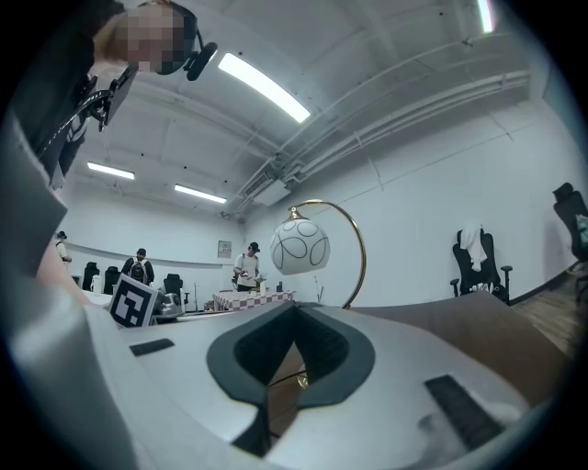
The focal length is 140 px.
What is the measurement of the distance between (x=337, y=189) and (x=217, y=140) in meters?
2.54

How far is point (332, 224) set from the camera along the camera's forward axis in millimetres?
2437

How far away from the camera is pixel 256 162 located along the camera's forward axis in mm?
2924

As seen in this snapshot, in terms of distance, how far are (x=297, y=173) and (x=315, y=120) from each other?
1087 mm

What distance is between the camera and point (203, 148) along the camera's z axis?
7.438 feet

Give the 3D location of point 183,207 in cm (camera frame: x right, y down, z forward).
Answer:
(-334.0, -79.4, 347.2)

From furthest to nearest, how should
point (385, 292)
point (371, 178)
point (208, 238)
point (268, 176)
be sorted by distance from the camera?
1. point (208, 238)
2. point (268, 176)
3. point (371, 178)
4. point (385, 292)

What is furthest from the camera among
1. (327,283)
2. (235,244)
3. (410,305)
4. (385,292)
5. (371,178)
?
(235,244)

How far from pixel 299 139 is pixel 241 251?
3833 millimetres

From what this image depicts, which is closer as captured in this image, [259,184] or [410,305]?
[410,305]

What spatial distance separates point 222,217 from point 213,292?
2.38 meters

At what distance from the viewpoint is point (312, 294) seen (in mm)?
2488

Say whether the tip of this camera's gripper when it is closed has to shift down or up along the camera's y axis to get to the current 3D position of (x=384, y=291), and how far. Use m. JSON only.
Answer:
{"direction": "down", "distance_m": 0.768}

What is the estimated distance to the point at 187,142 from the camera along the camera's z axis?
2.04m

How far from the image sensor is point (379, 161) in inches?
75.59

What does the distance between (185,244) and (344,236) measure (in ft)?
13.56

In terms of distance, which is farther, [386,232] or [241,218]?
[241,218]

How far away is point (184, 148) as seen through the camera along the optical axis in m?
2.11

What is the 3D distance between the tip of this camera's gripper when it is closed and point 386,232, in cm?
212.5

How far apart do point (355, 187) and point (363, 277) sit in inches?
92.99

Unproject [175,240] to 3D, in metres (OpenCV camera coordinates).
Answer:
(-3.306, 0.191, 3.170)

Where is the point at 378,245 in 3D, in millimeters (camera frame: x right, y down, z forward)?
(1224, 180, 1824)

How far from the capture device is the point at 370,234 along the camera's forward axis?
1.92 m

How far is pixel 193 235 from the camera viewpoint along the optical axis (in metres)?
3.57

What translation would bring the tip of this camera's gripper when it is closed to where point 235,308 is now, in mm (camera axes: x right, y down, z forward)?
(-633, 779, 1230)

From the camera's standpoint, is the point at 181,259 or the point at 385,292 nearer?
the point at 385,292

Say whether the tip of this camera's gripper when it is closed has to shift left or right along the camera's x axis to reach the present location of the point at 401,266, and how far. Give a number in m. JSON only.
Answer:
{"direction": "right", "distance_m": 1.443}
